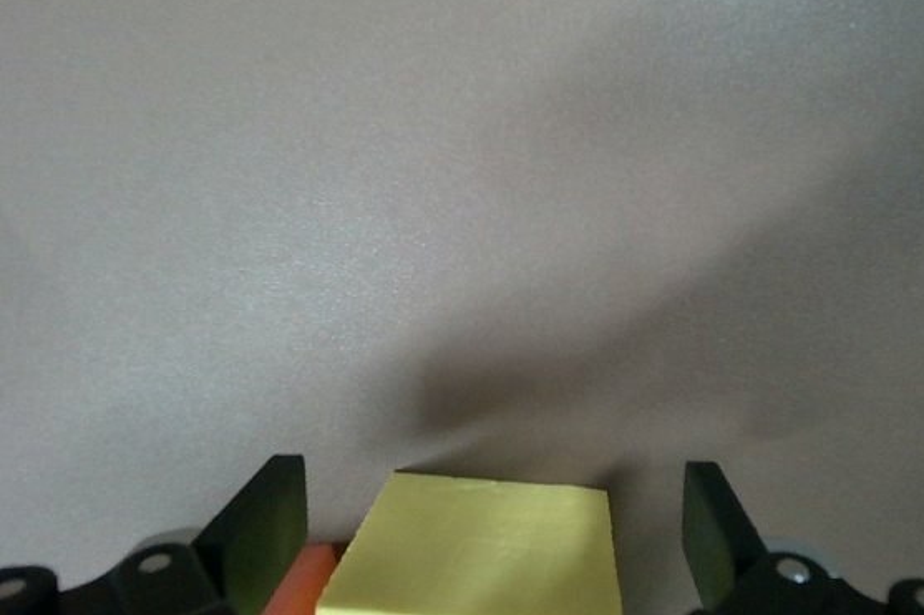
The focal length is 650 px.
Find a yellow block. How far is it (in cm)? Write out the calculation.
Pixel: (455, 559)
Endpoints: (344, 556), (612, 556)
Size in pixels = 612 − 344 = 268 px
True size ≈ 6.3 cm
Depth = focal length × true size / size in pixels = 650 × 6.3 / 268 = 15.3 cm
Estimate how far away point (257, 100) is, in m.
0.178
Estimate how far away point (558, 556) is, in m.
0.152
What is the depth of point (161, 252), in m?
0.185
